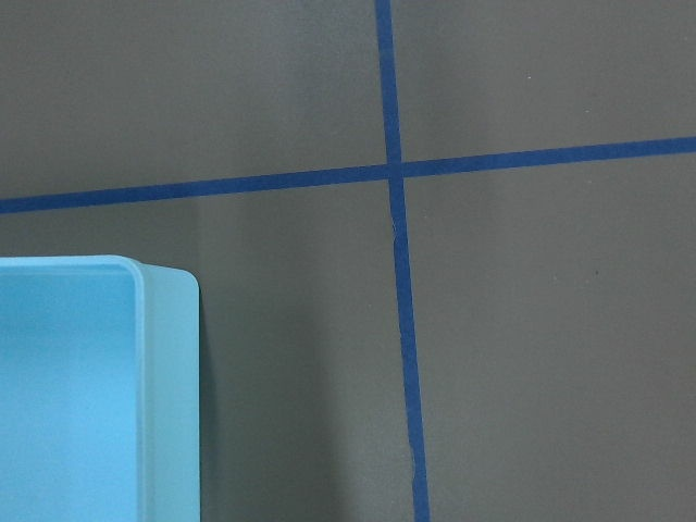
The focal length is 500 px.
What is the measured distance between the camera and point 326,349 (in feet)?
1.128

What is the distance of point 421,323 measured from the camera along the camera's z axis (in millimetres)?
341

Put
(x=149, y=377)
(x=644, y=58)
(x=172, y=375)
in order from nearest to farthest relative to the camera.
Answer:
(x=149, y=377), (x=172, y=375), (x=644, y=58)

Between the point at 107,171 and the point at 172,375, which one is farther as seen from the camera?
the point at 107,171

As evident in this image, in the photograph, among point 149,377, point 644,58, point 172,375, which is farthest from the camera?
point 644,58

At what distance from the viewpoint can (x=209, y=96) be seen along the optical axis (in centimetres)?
34.9

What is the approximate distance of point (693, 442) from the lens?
0.331 meters

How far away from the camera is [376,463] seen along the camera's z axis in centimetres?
34.1

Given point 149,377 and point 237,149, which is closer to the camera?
point 149,377

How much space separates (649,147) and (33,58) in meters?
0.432

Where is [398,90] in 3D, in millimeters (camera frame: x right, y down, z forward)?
(34, -115, 343)

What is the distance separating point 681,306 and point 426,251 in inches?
6.77

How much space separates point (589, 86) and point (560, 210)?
0.282 feet

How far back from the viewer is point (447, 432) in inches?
13.36

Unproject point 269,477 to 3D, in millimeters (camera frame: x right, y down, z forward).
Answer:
(-54, 150, 345)

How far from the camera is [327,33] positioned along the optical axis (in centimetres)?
34.6

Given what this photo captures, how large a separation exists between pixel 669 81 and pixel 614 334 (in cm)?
17.4

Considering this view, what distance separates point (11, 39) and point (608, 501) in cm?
52.4

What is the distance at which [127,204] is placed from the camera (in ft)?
1.153

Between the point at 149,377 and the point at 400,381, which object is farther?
the point at 400,381

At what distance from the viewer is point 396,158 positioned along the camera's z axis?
343 millimetres

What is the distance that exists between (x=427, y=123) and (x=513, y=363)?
0.173m

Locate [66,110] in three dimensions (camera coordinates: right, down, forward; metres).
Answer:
(-0.199, -0.105, 0.354)
